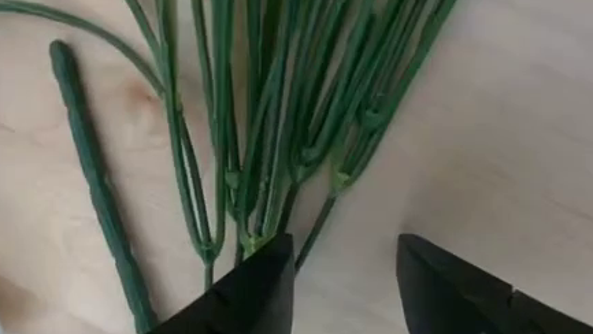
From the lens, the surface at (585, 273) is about 10.0 cm away.
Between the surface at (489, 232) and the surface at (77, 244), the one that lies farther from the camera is the surface at (77, 244).
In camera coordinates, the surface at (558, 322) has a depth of 6.1 cm.
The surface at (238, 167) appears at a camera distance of 10.9 cm.
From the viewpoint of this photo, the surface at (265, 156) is 10.7 cm away.
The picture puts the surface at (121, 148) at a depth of 11.4 cm.
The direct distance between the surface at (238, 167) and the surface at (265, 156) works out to 0.7 cm.
